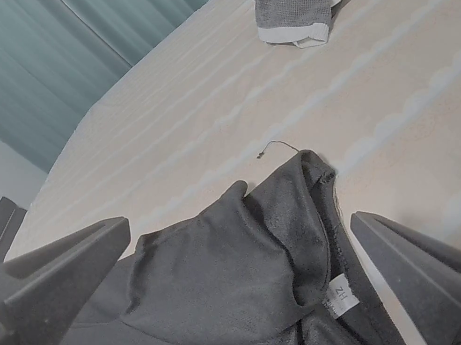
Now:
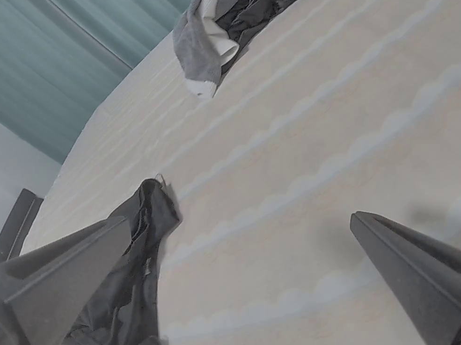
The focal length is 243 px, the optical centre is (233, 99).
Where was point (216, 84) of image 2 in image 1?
[328, 26]
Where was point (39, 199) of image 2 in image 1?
[21, 208]
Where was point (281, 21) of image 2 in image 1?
out of view
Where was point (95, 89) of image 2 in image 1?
[89, 89]
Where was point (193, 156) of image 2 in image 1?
[346, 102]
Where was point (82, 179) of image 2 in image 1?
[87, 179]
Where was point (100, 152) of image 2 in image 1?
[114, 144]
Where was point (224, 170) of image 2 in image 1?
[438, 99]
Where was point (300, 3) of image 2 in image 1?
out of view
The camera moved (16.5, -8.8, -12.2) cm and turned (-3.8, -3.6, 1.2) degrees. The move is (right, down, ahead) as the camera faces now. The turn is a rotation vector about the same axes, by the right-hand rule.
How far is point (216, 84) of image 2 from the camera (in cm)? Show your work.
In image 1: (328, 26)
Lens distortion: too large to triangulate
Depth ≈ 39.6 cm
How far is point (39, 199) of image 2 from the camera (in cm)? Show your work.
In image 1: (21, 208)
Lens distortion: too large to triangulate
Depth ≈ 195.2 cm
